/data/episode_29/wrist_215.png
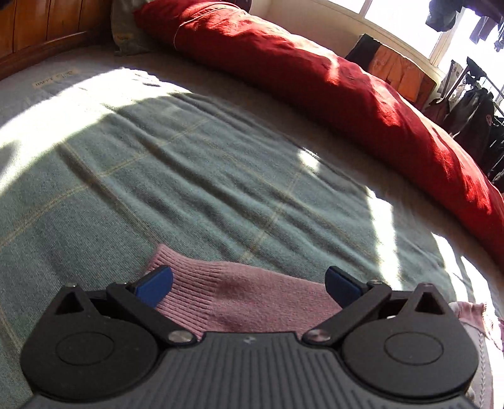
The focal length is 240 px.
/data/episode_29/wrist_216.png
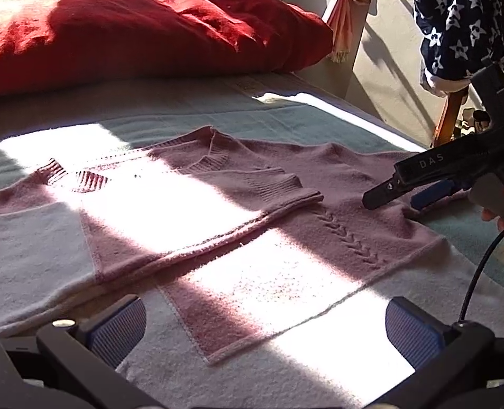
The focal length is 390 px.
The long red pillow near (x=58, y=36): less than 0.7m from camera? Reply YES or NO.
YES
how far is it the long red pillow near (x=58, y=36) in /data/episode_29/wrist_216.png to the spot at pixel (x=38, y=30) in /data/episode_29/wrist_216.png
0.039m
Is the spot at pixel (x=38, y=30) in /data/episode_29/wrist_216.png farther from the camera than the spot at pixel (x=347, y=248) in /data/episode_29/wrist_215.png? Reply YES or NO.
YES
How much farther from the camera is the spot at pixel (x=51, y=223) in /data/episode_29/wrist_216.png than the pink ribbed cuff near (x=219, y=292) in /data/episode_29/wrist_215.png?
0.138m
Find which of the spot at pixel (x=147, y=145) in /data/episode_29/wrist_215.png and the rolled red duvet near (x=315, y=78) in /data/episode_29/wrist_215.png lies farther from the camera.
the rolled red duvet near (x=315, y=78) in /data/episode_29/wrist_215.png
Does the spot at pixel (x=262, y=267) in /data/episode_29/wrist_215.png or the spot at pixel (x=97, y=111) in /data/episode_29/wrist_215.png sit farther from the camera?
the spot at pixel (x=97, y=111) in /data/episode_29/wrist_215.png
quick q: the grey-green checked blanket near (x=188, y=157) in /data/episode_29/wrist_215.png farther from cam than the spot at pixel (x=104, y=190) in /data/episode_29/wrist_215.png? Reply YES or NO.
YES
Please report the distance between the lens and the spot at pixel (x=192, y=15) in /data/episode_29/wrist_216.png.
0.764m
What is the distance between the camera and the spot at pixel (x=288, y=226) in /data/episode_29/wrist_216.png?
0.350m
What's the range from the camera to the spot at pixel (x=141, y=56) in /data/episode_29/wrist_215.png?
0.499m
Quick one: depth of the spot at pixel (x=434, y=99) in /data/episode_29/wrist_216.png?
1.575m
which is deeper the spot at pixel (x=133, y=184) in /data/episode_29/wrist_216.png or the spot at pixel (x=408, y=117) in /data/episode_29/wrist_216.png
the spot at pixel (x=408, y=117) in /data/episode_29/wrist_216.png
